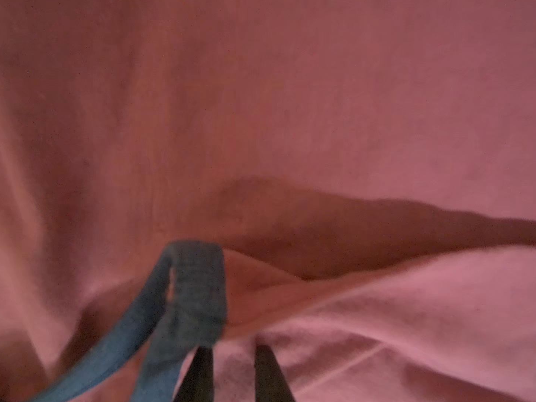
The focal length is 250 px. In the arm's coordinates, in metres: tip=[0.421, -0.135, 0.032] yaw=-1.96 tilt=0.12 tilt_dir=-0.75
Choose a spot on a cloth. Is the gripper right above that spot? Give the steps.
Cloth: pixel (361, 139)
Where the gripper would land: (232, 347)
Offset right in the picture ~ 0.043 m
Offset up in the picture ~ 0.075 m
Picture right, in the arm's axes = (cos(yaw), sin(yaw)) = (cos(-1.96), sin(-1.96)) = (-0.379, -0.925)
Picture up, in the arm's axes = (-sin(yaw), cos(yaw)) = (0.925, -0.379)
Move = offset right * picture right + offset up * picture up = 0.043 * (-0.379, -0.925) + 0.075 * (0.925, -0.379) = (0.053, -0.068) m
New position = tip + move = (0.421, -0.135) + (0.053, -0.068) = (0.474, -0.203) m
Length of the move = sqrt(0.053**2 + (-0.068)**2) = 0.086 m
Lined up (within 0.02 m)? 0.086 >= 0.02, so no
